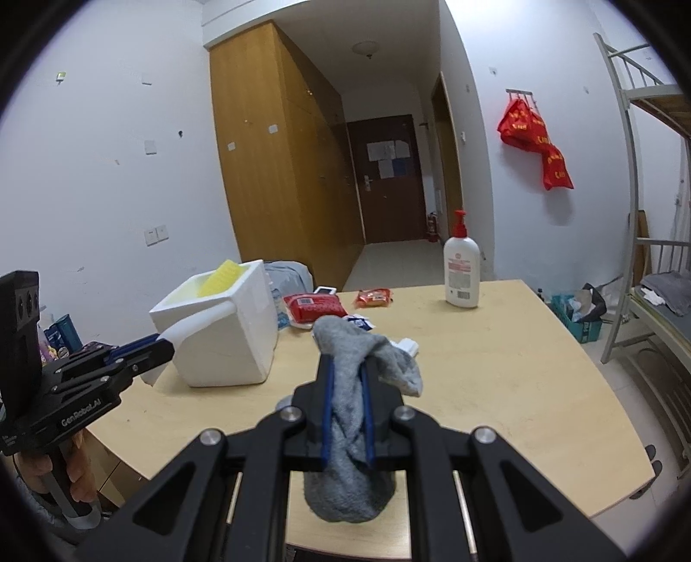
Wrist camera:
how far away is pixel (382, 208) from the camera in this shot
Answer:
Roughly 401.9 centimetres
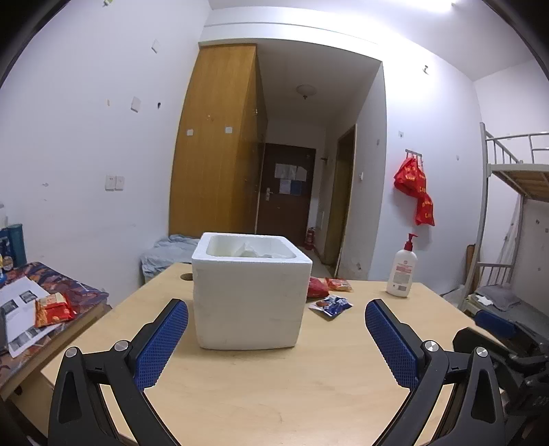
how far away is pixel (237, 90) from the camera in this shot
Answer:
Roughly 152.4 centimetres
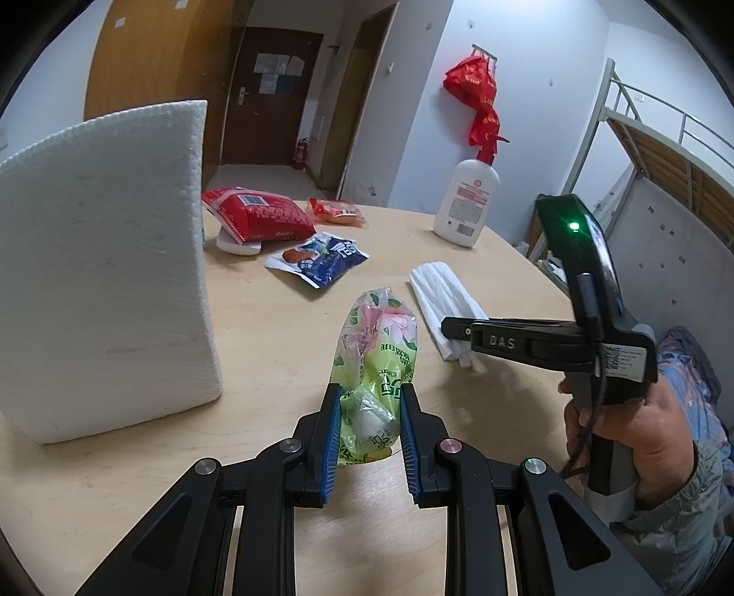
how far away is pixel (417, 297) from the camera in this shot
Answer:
Roughly 28.5 centimetres
